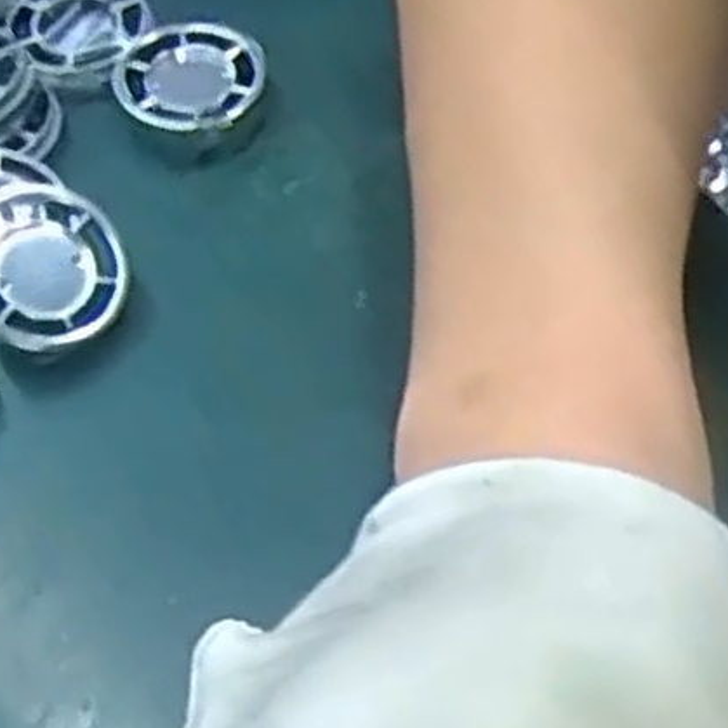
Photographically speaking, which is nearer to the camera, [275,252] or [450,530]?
[450,530]

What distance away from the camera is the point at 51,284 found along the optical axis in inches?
12.14

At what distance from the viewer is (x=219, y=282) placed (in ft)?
1.06

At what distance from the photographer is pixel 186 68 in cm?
35.6

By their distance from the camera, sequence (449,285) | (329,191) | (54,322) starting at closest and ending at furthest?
1. (449,285)
2. (54,322)
3. (329,191)

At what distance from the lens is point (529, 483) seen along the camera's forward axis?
0.659ft

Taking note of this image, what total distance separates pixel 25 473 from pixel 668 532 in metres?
0.17

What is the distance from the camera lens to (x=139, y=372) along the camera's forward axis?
12.33 inches

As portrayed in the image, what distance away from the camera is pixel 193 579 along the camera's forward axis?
33.2cm

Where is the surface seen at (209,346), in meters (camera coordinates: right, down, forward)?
(-0.037, -0.004, 0.317)

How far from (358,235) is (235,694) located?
0.15 meters

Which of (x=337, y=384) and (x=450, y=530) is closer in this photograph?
(x=450, y=530)

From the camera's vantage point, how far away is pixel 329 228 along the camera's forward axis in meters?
0.33

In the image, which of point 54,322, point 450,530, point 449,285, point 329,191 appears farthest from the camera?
point 329,191

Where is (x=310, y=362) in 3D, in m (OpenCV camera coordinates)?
(-0.013, 0.000, 0.321)

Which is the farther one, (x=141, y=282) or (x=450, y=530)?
(x=141, y=282)

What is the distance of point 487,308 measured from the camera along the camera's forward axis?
0.25m

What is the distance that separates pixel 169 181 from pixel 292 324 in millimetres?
53

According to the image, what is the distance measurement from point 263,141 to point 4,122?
6.5cm

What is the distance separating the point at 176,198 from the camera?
336mm

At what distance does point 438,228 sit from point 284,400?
0.07 metres

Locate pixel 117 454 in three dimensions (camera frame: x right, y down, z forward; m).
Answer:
(-0.059, 0.022, 0.316)

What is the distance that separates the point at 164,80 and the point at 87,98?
21 millimetres
